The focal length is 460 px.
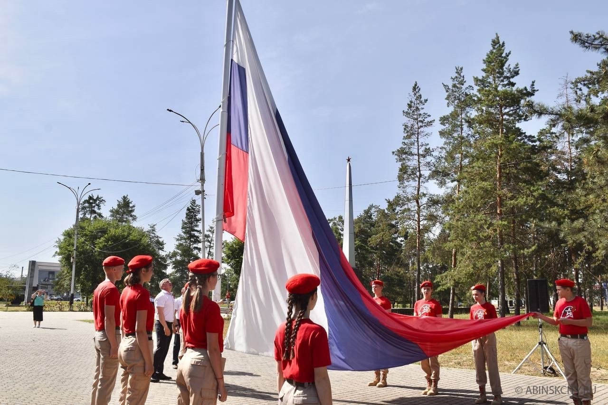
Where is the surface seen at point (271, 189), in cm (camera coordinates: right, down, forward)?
(-51, -20, 721)

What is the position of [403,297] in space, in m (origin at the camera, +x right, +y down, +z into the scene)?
(14.46, 13.74, 67.19)

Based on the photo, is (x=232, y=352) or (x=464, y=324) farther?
(x=232, y=352)

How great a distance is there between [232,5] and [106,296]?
214 inches

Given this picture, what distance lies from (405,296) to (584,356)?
61436 millimetres

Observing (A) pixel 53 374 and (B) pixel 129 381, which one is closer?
(B) pixel 129 381

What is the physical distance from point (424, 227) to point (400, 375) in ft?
101

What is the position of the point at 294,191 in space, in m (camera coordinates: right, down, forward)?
(-0.15, -0.17, 7.18)

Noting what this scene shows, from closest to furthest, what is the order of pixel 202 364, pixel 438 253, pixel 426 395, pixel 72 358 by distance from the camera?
pixel 202 364
pixel 426 395
pixel 72 358
pixel 438 253

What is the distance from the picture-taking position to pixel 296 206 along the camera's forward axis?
7.09 metres

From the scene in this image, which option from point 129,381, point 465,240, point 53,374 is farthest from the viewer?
point 465,240

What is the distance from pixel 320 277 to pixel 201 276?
2.59m

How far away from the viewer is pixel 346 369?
6.45 meters

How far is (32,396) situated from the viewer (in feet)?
26.5

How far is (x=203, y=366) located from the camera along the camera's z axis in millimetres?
4227

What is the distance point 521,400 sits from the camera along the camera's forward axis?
8172 millimetres

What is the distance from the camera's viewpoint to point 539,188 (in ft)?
91.0

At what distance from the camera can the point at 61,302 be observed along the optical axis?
1811 inches

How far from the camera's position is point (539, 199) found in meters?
28.1

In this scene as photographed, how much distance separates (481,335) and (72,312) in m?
42.4

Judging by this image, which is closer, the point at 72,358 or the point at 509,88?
the point at 72,358

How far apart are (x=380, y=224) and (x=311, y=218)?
51.6 meters

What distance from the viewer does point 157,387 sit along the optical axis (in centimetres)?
918
